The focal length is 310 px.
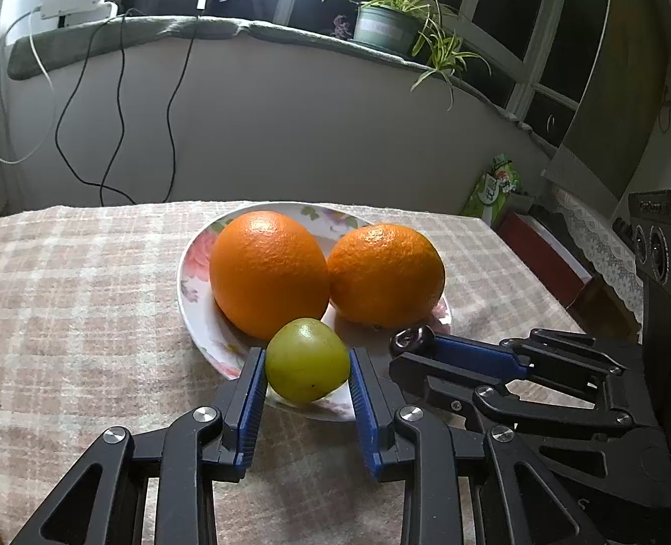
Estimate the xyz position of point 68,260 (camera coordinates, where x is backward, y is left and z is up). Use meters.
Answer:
(-0.170, 0.203, 0.010)

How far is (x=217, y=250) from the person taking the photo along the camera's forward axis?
15.2 cm

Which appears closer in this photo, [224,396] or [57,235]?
[224,396]

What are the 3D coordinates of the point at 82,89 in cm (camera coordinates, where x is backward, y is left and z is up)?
(-29.2, 38.8, 29.4)

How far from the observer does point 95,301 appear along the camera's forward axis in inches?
6.20

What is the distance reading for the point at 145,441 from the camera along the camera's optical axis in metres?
0.062

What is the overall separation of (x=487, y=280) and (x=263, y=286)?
27.4cm

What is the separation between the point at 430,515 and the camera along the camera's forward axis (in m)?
0.045

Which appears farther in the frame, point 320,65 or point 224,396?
point 320,65

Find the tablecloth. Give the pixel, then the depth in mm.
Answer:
(65, 305), 145 mm

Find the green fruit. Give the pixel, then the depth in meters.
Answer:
(307,361), 0.108 meters

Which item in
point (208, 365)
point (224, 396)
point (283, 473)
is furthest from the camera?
point (208, 365)

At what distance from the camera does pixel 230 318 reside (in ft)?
0.501

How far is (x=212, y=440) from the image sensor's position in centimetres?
7.0

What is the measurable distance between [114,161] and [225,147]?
0.208 m

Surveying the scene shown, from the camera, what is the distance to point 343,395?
5.70 inches

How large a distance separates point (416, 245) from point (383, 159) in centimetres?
55.8

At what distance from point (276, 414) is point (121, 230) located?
0.648 feet

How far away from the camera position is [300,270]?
0.148m
